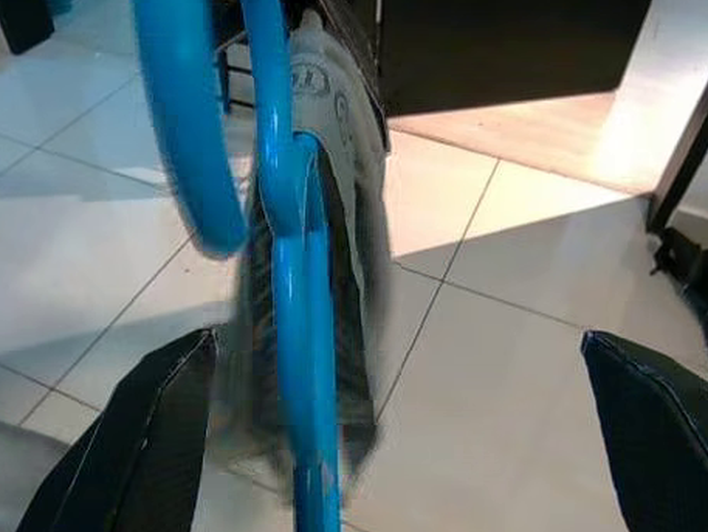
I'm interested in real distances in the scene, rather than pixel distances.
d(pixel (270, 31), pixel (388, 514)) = 34.9 in
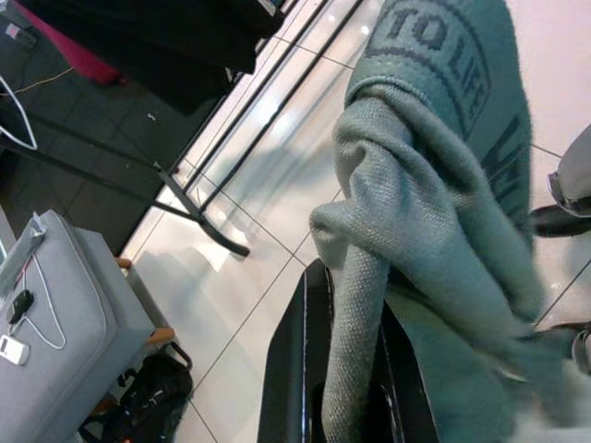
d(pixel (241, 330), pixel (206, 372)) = 6.0 in
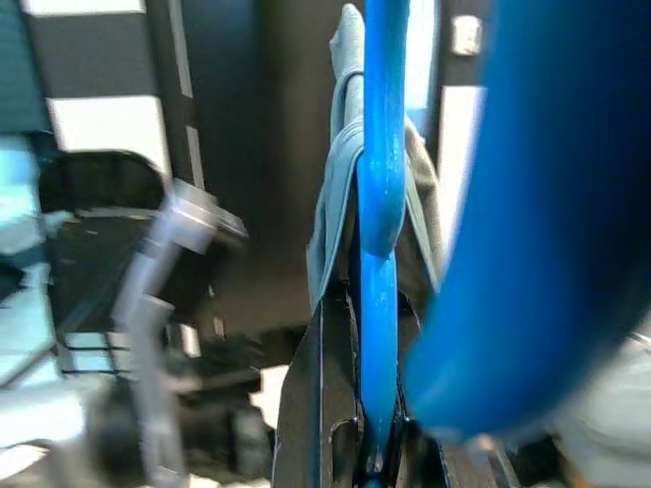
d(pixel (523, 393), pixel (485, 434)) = 0.4 in
